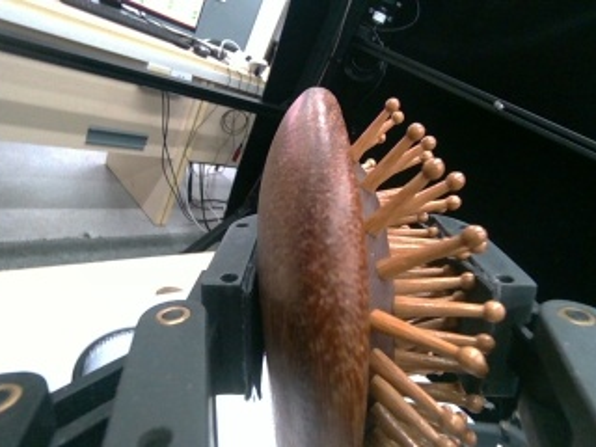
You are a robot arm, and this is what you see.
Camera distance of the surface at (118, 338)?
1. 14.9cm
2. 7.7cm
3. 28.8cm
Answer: 3
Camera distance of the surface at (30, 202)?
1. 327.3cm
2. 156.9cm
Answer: 2
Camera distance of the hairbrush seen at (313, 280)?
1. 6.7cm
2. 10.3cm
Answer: 1
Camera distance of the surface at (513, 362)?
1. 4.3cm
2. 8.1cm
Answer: 2
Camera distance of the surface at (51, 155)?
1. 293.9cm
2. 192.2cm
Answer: 2
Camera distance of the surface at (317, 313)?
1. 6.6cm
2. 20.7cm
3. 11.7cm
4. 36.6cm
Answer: 1
